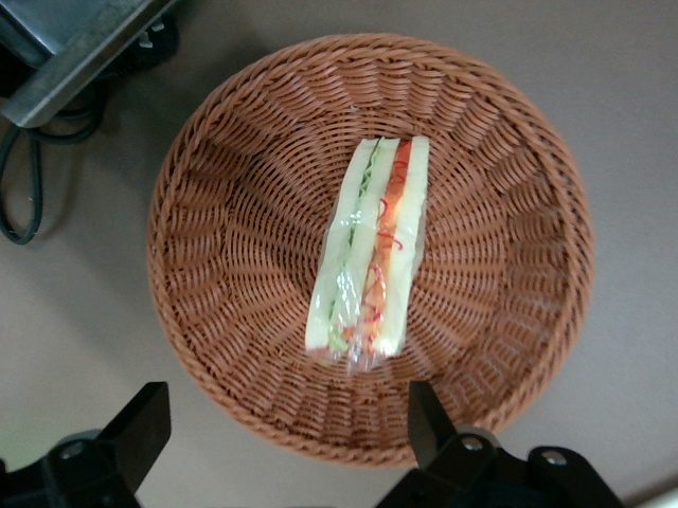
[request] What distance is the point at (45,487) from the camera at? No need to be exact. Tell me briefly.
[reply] Estimated at 4 inches.
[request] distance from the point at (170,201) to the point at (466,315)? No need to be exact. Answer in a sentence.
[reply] My estimate is 9 inches.
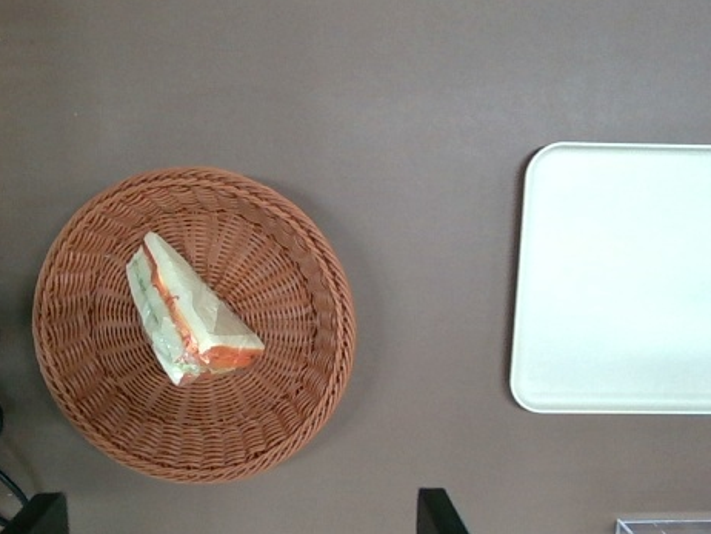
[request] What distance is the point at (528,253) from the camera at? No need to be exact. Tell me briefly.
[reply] Estimated at 23 inches.
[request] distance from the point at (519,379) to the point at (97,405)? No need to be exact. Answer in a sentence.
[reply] My estimate is 16 inches.
